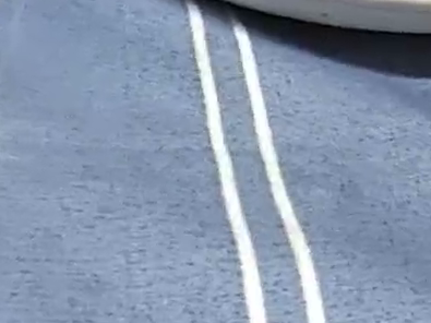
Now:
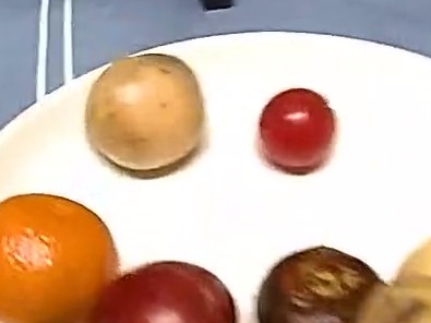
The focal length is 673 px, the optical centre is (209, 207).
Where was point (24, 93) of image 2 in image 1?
out of view
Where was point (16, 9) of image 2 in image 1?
out of view
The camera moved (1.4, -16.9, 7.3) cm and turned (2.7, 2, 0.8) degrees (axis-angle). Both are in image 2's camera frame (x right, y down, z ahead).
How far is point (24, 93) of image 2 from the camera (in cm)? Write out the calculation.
Match in image 1: out of view, so can't triangulate
Depth by eye ≈ 30.1 cm
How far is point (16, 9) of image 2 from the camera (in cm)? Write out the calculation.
Match in image 1: out of view, so can't triangulate
Depth by eye ≈ 35.1 cm
